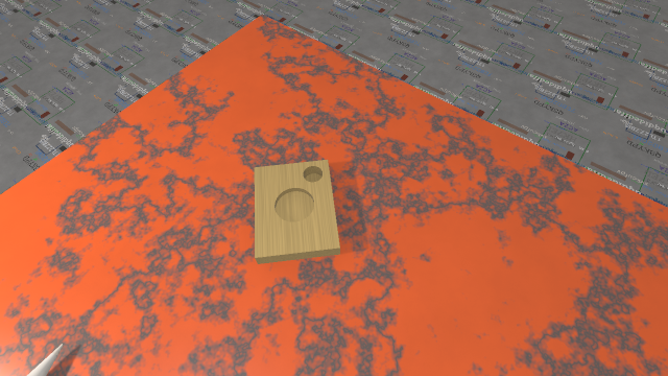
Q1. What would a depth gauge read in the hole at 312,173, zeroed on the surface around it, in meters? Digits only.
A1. 0.014

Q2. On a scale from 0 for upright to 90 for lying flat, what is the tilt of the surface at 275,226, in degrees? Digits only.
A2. 90

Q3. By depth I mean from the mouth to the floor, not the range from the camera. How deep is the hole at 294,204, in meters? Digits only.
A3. 0.006

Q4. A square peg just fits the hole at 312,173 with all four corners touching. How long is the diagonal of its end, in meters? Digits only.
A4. 0.020

